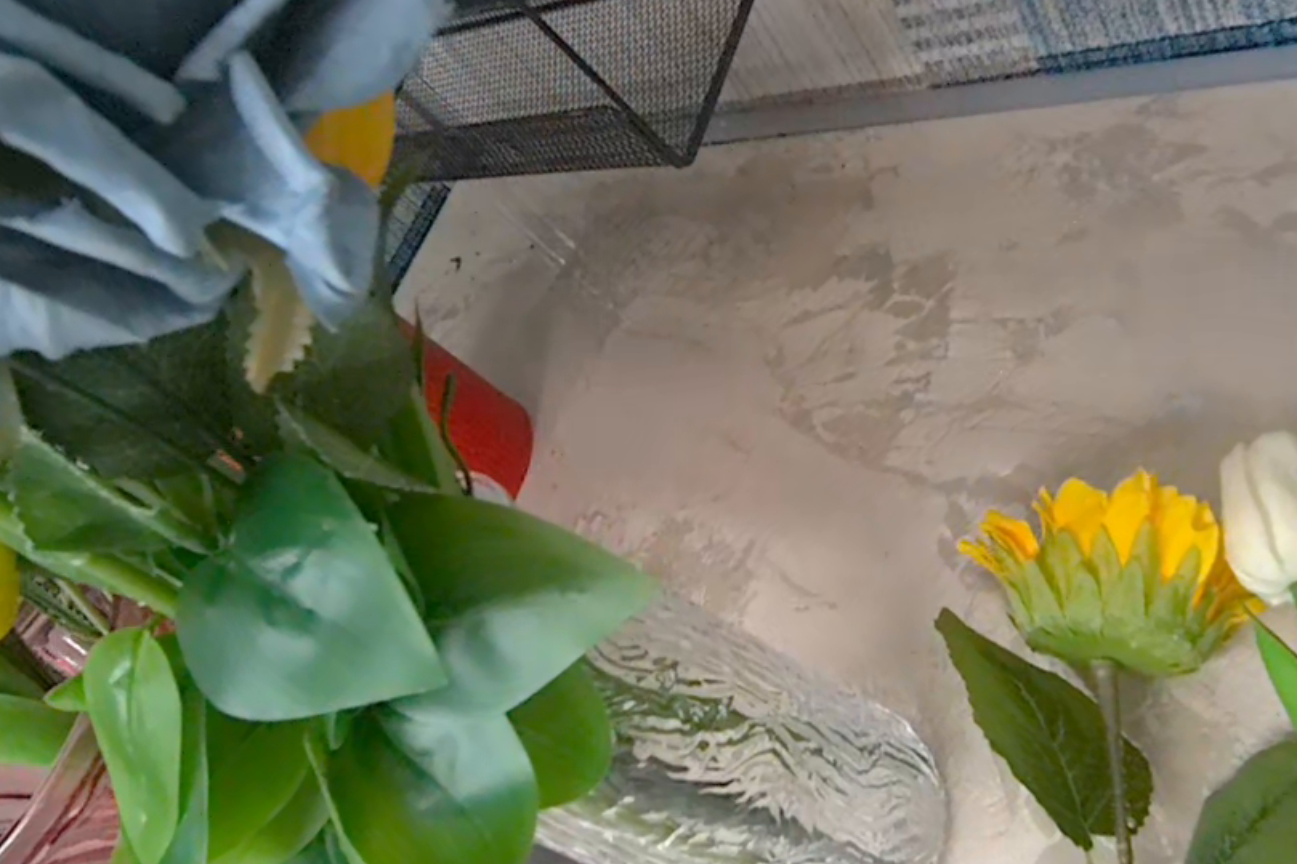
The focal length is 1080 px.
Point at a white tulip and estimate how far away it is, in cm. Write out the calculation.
Position in the image: (1281, 499)
Edges: (1262, 435), (1294, 585)
Size in the image = √((1294 − 1262)² + (585 − 435)²) = 153 px
Physical size ≈ 4.1 cm
Distance from the camera = focal length × physical size ÷ size in the image = 1080 × 4.1 ÷ 153 = 28.9 cm
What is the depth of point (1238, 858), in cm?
28.5
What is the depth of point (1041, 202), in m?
0.479
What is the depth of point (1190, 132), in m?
0.451
